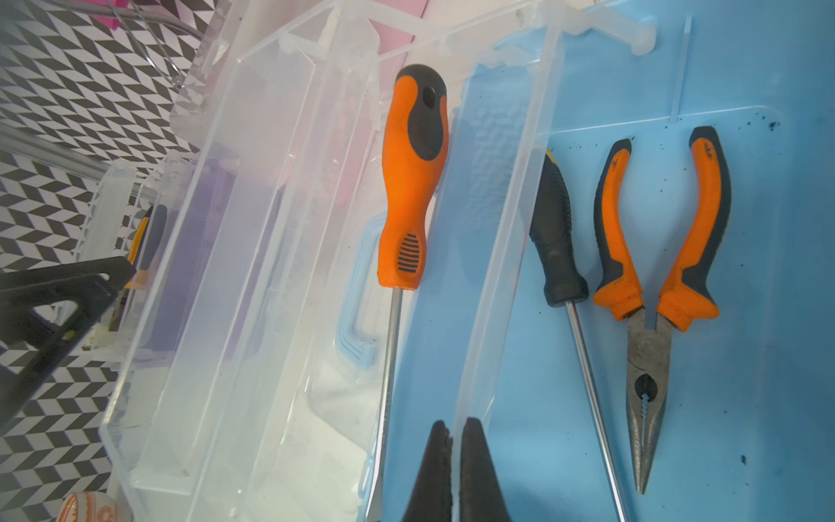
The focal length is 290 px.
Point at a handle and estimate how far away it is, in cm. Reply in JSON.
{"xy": [415, 140], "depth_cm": 13.1}
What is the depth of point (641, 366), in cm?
13.4
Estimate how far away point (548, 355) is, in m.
0.162
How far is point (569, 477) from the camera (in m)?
0.146
